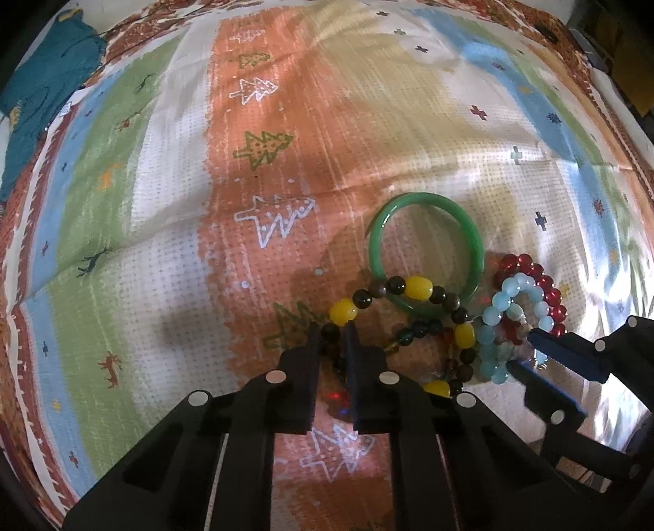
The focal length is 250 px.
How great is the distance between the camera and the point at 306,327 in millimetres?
126

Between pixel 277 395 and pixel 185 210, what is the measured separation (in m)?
0.125

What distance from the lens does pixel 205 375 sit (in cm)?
11.2

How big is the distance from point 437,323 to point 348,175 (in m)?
0.100

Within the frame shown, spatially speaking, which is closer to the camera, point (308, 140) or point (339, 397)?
point (339, 397)

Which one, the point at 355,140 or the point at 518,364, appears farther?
the point at 355,140

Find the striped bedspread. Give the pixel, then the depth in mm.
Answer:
[164,229], 125 mm

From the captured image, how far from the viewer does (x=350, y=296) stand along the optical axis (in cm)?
13.2

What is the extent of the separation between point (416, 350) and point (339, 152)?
0.421 feet

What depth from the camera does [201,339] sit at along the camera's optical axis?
11.7 centimetres

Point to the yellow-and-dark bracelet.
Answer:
[409,323]

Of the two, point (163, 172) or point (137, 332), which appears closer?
point (137, 332)

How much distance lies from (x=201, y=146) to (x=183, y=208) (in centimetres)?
5.4

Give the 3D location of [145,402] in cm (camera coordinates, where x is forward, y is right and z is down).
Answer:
(10.5, -11.3, 8.1)

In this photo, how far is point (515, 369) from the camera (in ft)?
0.339

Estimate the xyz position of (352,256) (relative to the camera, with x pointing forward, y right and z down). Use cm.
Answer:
(13.5, 1.1, -0.7)

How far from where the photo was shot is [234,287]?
0.406 ft

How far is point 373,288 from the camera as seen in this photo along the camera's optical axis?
0.411ft

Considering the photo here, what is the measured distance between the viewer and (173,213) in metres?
0.135

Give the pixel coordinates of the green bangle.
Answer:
(425,257)
